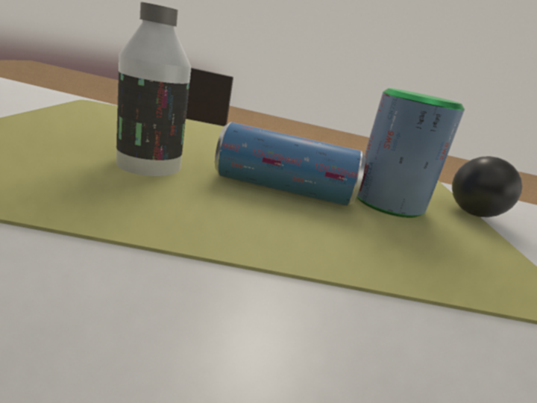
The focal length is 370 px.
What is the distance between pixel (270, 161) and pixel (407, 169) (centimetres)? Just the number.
12.3
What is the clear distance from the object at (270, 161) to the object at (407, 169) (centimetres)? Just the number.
0.4
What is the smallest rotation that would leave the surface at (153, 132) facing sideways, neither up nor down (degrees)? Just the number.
0
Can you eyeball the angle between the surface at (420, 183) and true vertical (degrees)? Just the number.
0
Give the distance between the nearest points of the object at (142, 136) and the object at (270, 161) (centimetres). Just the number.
3.4
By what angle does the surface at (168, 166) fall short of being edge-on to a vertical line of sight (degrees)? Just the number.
0
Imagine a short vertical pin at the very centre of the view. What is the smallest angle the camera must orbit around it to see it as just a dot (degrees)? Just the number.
68
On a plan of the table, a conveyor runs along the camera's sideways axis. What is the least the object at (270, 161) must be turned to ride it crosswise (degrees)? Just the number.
84
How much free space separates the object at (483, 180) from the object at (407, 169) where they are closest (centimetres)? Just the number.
3.2
